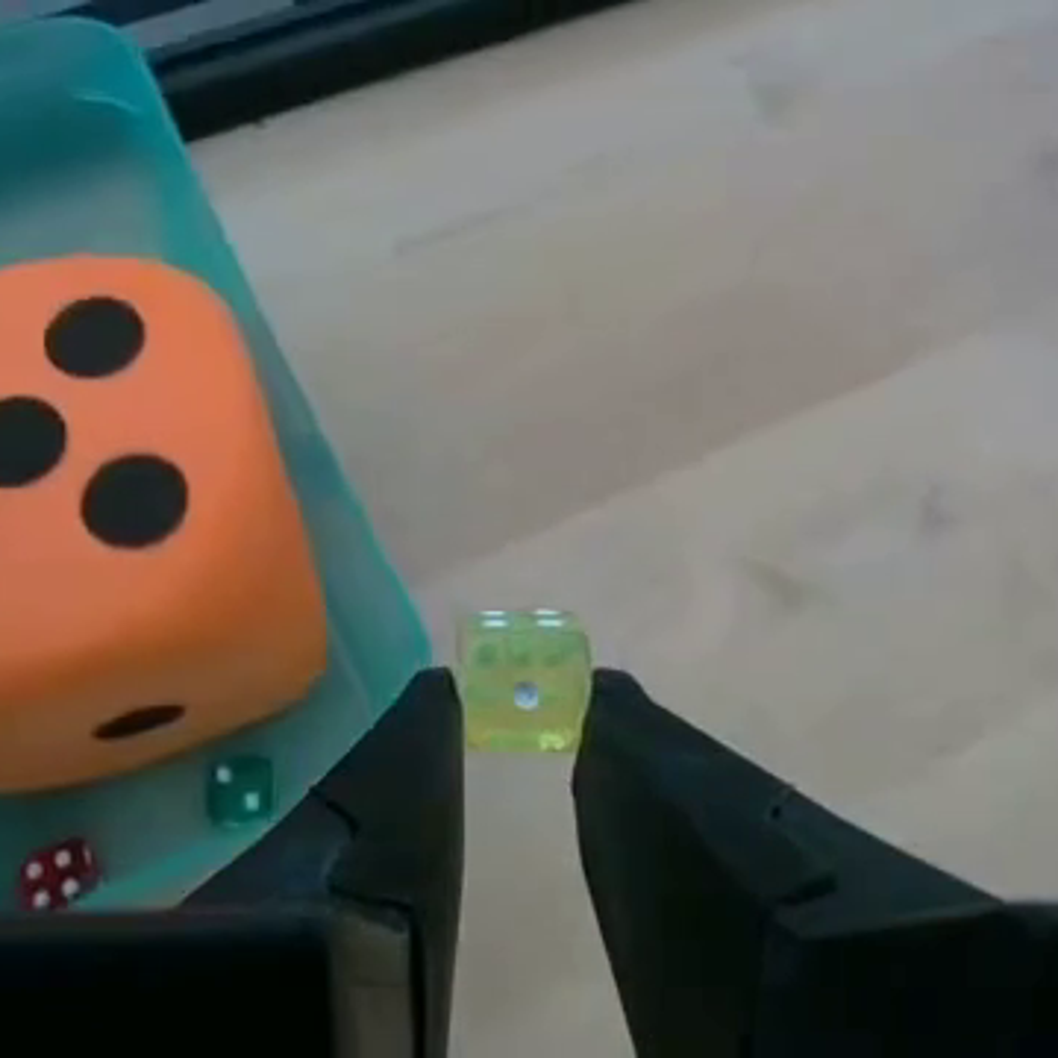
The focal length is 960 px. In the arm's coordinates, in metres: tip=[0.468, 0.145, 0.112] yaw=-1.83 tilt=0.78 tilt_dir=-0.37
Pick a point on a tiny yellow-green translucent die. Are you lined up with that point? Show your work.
Tiny yellow-green translucent die: pixel (521, 665)
Where the gripper would land, going straight down: (516, 704)
Gap right in the image ≈ -0.001 m
Gap up in the image ≈ 0.003 m
Image right, in the arm's axes = (cos(yaw), sin(yaw)) = (cos(-1.83), sin(-1.83)) = (-0.256, -0.967)
Image up, in the arm's axes = (-sin(yaw), cos(yaw)) = (0.967, -0.256)
Move = gap right × image right + gap up × image up = -0.001 × (-0.256, -0.967) + 0.003 × (0.967, -0.256) = (0.003, 0.000) m
Target = tip + move = (0.468, 0.145) + (0.003, 0.000) = (0.471, 0.145) m
Length of the move = √(0.003² + 0.000²) = 0.003 m
Lined up (within 0.02 m)? 0.003 < 0.02, so yes
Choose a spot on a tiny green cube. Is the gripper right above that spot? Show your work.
Tiny green cube: pixel (239, 780)
Where the gripper would land, going straight down: (516, 704)
Gap right in the image ≈ -0.040 m
Gap up in the image ≈ 0.011 m (measured parallel to the ground, though from here the point appears below the landing spot)
Image right, in the arm's axes = (cos(yaw), sin(yaw)) = (cos(-1.83), sin(-1.83)) = (-0.256, -0.967)
Image up, in the arm's axes = (-sin(yaw), cos(yaw)) = (0.967, -0.256)
Move = gap right × image right + gap up × image up = -0.040 × (-0.256, -0.967) + 0.011 × (0.967, -0.256) = (0.021, 0.036) m
Target = tip + move = (0.468, 0.145) + (0.021, 0.036) = (0.489, 0.181) m
Length of the move = √(0.021² + 0.036²) = 0.042 m
Lined up (within 0.02 m)? 0.042 ≥ 0.02, so no
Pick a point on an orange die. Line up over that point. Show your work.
Orange die: pixel (45, 518)
Where the gripper would land, going straight down: (516, 704)
Gap right in the image ≈ -0.067 m
Gap up in the image ≈ 0.037 m
Image right, in the arm's axes = (cos(yaw), sin(yaw)) = (cos(-1.83), sin(-1.83)) = (-0.256, -0.967)
Image up, in the arm's axes = (-sin(yaw), cos(yaw)) = (0.967, -0.256)
Move = gap right × image right + gap up × image up = -0.067 × (-0.256, -0.967) + 0.037 × (0.967, -0.256) = (0.053, 0.055) m
Target = tip + move = (0.468, 0.145) + (0.053, 0.055) = (0.521, 0.200) m
Length of the move = √(0.053² + 0.055²) = 0.076 m
Already lined up (within 0.02 m)? 0.076 ≥ 0.02, so no
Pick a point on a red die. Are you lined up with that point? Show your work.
Red die: pixel (57, 880)
Where the gripper would land, going straight down: (516, 704)
Gap right in the image ≈ -0.077 m
Gap up in the image ≈ -0.010 m
Image right, in the arm's axes = (cos(yaw), sin(yaw)) = (cos(-1.83), sin(-1.83)) = (-0.256, -0.967)
Image up, in the arm's axes = (-sin(yaw), cos(yaw)) = (0.967, -0.256)
Move = gap right × image right + gap up × image up = -0.077 × (-0.256, -0.967) + (-0.010) × (0.967, -0.256) = (0.010, 0.077) m
Target = tip + move = (0.468, 0.145) + (0.010, 0.077) = (0.478, 0.222) m
Length of the move = √(0.010² + 0.077²) = 0.078 m
Lined up (within 0.02 m)? 0.078 ≥ 0.02, so no
